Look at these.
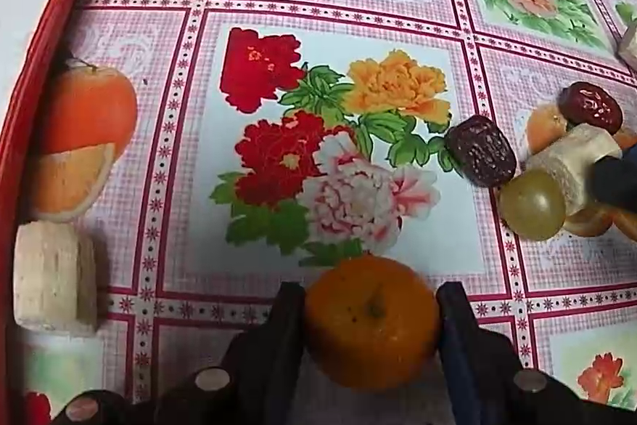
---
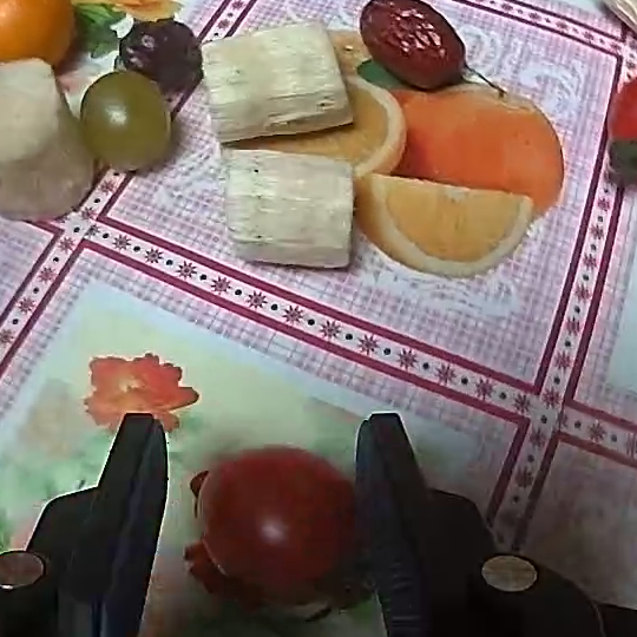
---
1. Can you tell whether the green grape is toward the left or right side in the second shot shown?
Left
